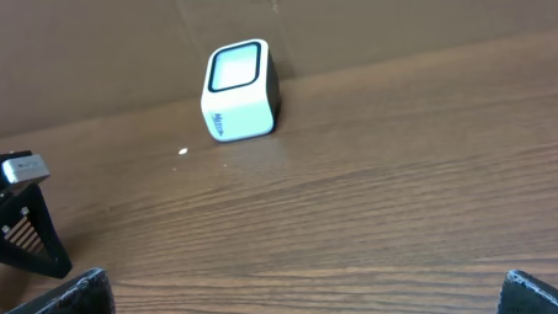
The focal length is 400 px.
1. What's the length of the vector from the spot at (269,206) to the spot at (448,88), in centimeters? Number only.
26.4
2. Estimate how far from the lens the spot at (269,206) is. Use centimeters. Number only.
40.5
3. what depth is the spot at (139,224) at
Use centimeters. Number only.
44.9
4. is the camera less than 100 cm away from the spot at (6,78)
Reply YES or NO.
YES
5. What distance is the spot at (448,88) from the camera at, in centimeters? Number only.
47.3
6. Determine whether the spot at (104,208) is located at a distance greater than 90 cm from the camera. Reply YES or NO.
NO
